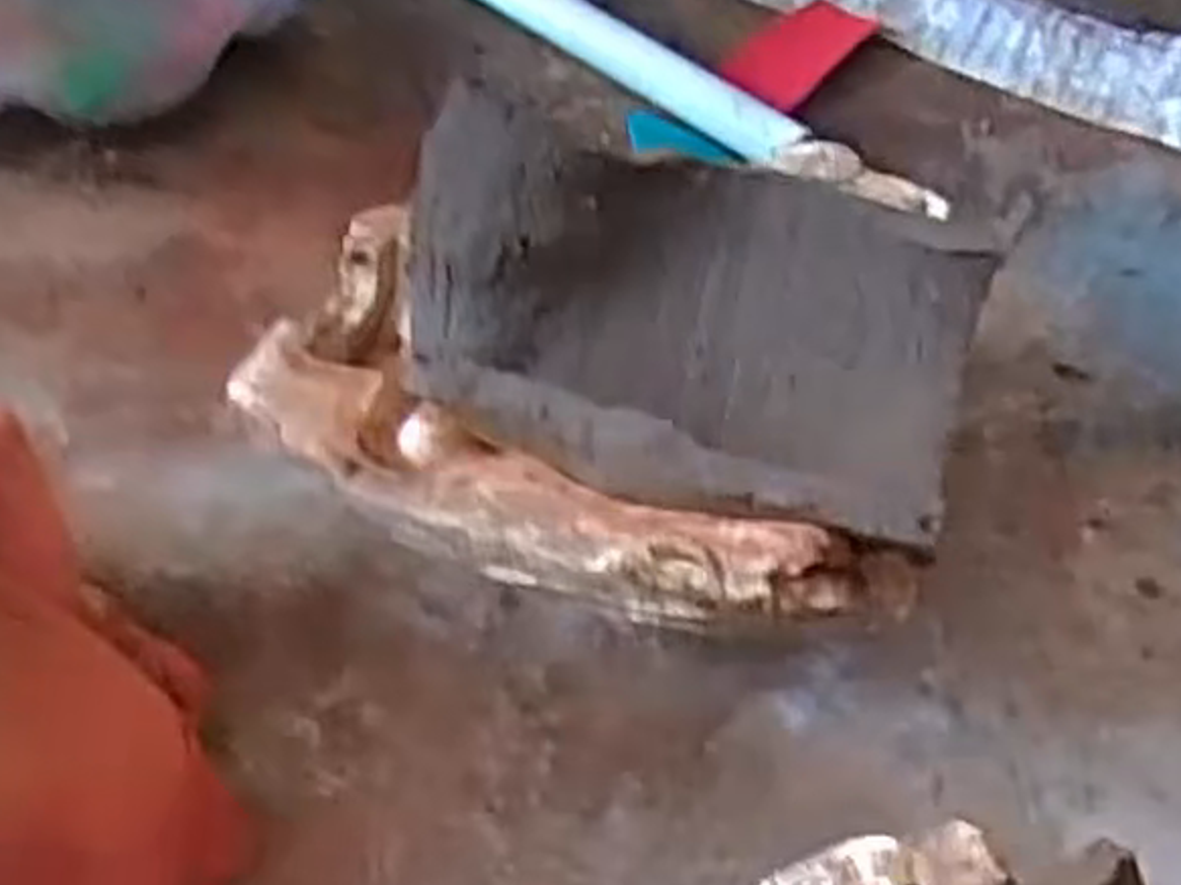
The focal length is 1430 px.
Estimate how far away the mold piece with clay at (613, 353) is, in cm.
49.1
